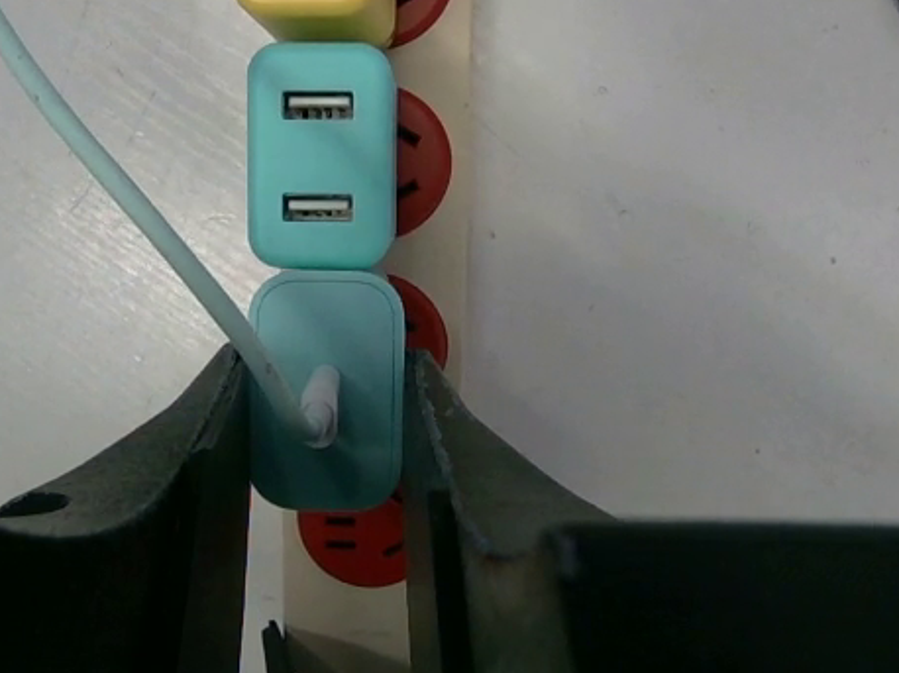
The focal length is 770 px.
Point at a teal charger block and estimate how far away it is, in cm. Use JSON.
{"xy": [320, 97], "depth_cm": 13.7}
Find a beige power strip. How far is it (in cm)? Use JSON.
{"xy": [346, 630], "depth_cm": 19.1}
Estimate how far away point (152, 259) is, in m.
0.212
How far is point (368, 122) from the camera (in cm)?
13.7
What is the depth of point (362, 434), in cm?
14.1
